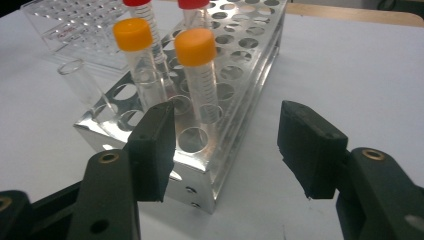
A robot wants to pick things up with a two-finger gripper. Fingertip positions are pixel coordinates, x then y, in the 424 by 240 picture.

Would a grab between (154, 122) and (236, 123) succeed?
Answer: No

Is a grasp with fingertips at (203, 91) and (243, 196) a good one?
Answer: No

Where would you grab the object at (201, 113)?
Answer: [[165, 88], [236, 78]]

